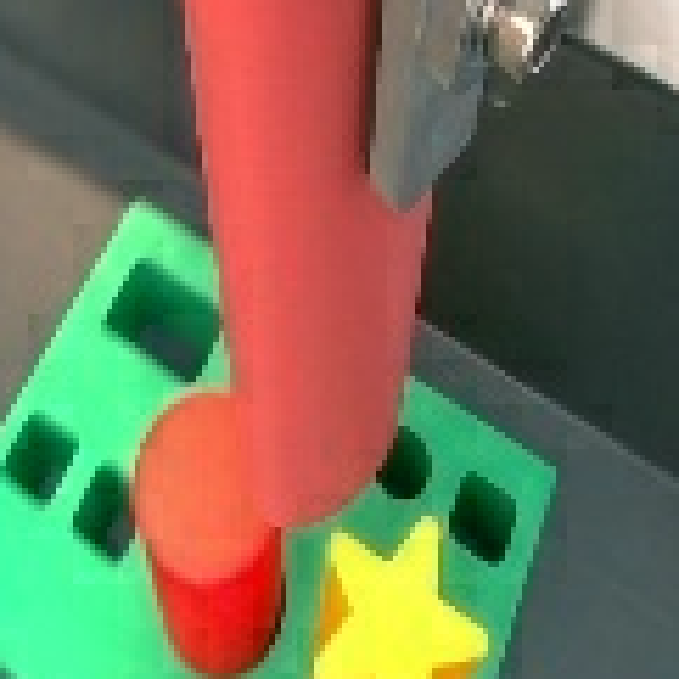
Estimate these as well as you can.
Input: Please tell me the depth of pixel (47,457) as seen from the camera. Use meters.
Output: It's 0.423 meters away.
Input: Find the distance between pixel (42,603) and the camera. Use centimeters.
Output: The depth is 37.0 centimeters.
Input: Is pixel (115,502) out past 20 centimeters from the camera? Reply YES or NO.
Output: YES
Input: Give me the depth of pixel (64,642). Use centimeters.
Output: I'd say 36.5 centimeters.
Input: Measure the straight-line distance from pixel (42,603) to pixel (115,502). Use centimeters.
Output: Somewhere around 6.0 centimeters.
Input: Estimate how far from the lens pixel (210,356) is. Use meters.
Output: Roughly 0.418 meters.
